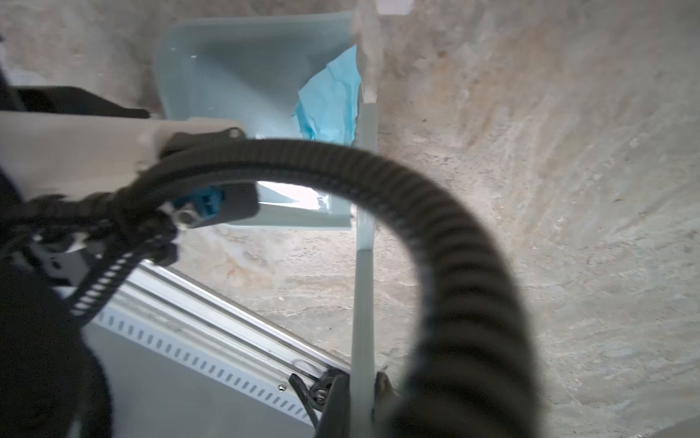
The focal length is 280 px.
### The surface at <195, 423> is how far from the surface at <537, 199>? Round it.
About 51 centimeters.

### Find the distance between the surface at <325, 43> and the camera. Round it.
Maybe 17 centimeters.

### What's the depth to the surface at <195, 423>? Round it.
Estimated at 40 centimeters.

### The surface at <547, 218> vs the surface at <602, 335>, which is nearer the lens?
The surface at <547, 218>, by the look of it.

### How far from the surface at <306, 246> is the surface at <602, 335>? Round it.
Around 28 centimeters.

### What's the 3D distance the surface at <78, 36> to the surface at <325, 43>? Round it.
Straight line: 16 centimeters.

### For this image, is the camera closer to the surface at <537, 199> or not, when compared with the surface at <306, 246>?
Yes.

